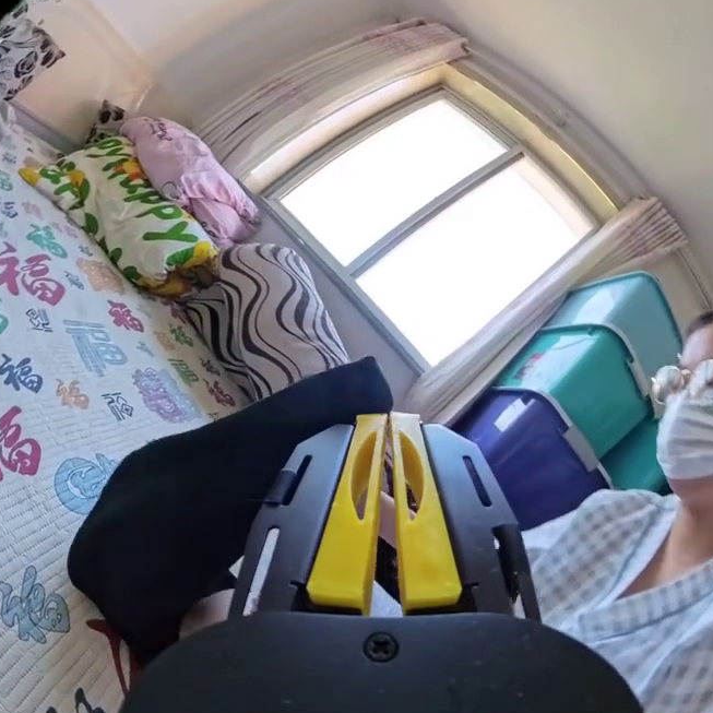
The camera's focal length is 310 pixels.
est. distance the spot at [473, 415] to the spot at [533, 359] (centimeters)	28.6
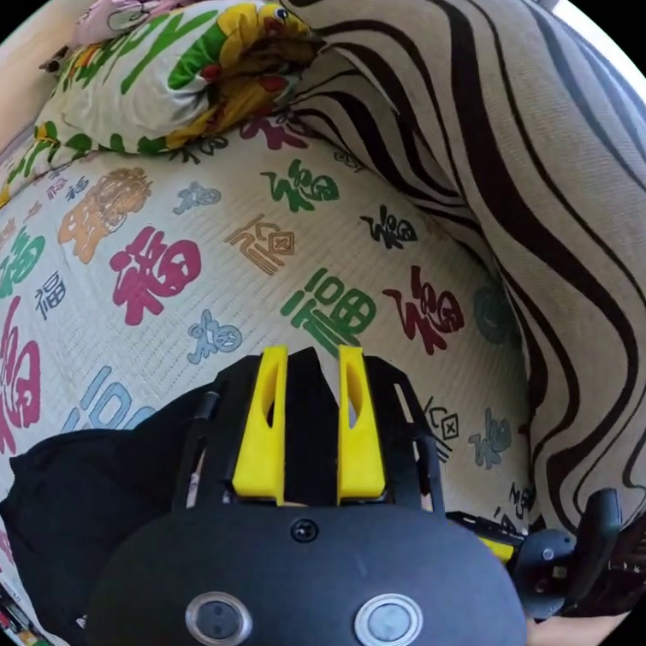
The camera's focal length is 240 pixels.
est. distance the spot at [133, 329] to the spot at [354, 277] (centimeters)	24.3
